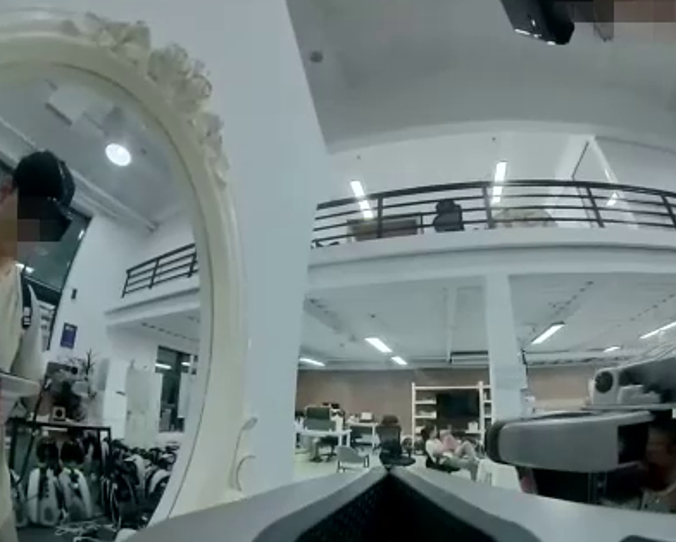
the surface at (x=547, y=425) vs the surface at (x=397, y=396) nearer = the surface at (x=547, y=425)
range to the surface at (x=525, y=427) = 0.3 feet
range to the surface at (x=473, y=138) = 13.0 feet
